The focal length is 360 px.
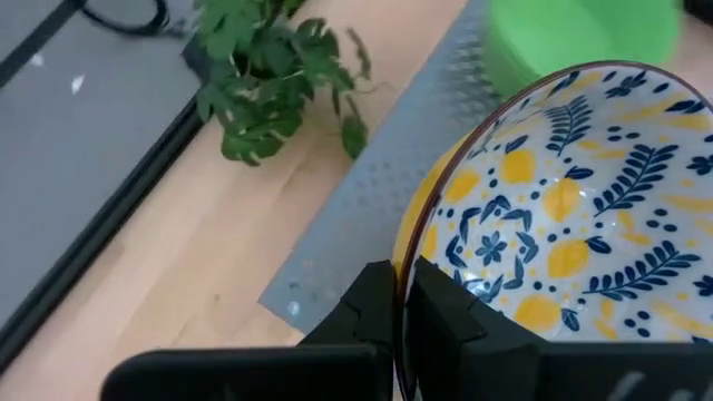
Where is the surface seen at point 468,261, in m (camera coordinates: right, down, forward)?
(0.042, 0.022, 0.140)

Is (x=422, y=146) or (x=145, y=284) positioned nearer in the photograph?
(x=422, y=146)

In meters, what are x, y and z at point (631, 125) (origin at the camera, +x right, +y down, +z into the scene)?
(0.099, -0.029, 0.130)

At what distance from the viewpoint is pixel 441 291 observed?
0.079m

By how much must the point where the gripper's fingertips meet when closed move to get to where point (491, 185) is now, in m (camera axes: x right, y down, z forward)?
(0.040, -0.026, 0.027)

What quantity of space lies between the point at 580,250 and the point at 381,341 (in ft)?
0.410

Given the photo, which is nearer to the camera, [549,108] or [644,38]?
[549,108]

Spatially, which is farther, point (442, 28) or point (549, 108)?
point (442, 28)

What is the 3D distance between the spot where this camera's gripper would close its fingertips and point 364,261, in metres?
0.147

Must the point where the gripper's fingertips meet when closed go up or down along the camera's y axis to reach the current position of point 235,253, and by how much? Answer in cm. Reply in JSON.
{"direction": "down", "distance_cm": 3.3}

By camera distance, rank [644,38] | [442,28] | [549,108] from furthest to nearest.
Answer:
[442,28] > [644,38] > [549,108]

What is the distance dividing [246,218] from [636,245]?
336mm

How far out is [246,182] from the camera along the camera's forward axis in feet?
1.298

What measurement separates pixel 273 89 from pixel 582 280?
0.269 metres

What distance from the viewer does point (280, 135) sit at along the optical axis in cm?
32.8

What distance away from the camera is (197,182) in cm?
39.0

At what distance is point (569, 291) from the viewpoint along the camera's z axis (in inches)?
5.76

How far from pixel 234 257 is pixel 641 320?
0.339m

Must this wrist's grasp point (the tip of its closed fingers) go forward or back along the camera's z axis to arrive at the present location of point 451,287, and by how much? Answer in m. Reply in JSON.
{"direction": "back", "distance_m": 0.029}

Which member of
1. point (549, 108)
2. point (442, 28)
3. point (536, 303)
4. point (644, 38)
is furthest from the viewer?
point (442, 28)

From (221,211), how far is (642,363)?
0.392 meters

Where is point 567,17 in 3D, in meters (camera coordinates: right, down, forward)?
(0.165, -0.149, 0.284)

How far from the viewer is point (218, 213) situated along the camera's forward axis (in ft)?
1.262

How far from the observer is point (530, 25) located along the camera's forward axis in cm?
28.0

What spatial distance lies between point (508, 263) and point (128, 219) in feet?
1.240

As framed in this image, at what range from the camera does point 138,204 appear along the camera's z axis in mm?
377

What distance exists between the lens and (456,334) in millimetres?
61
